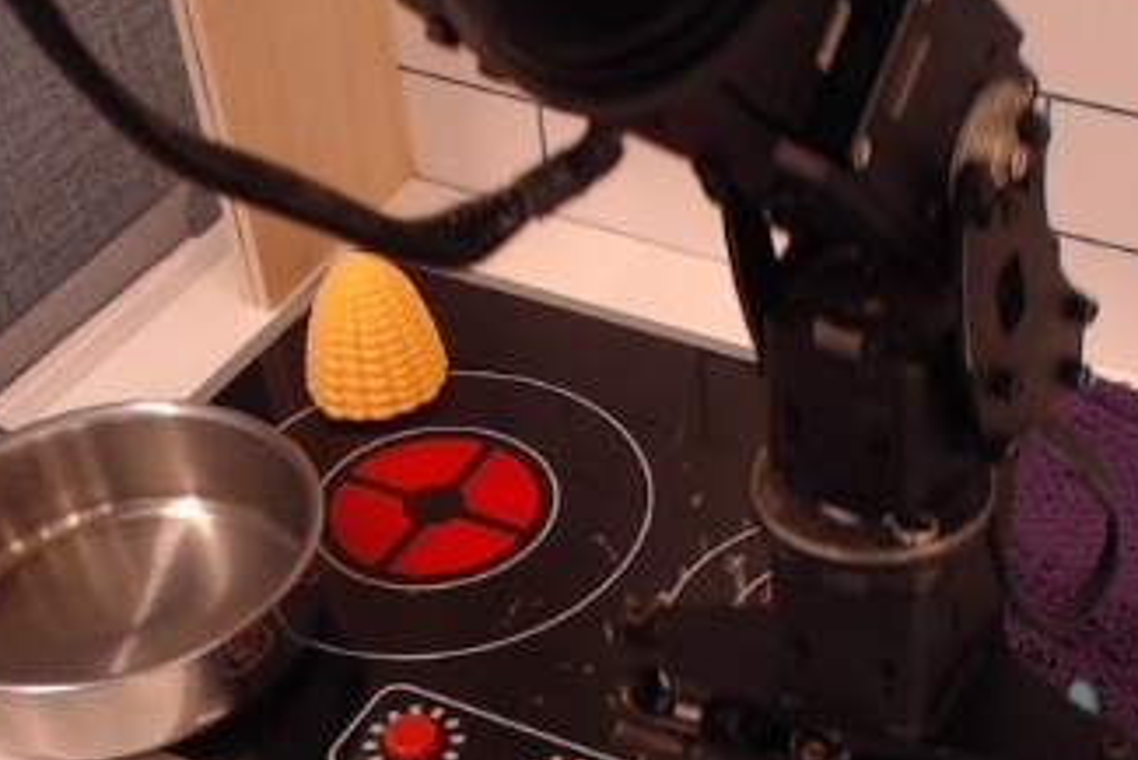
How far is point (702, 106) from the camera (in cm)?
25.0
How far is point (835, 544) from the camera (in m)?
0.339
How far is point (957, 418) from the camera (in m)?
0.337
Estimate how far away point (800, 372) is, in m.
0.332
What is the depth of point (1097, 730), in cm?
37.2
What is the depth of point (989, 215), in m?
0.300
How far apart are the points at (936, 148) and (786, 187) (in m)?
0.021
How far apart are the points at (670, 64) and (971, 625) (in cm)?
16.9
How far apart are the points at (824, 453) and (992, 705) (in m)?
0.063
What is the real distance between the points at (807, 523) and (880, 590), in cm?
1.8
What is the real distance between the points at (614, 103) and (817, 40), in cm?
3.8
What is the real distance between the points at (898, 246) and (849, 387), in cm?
3.6
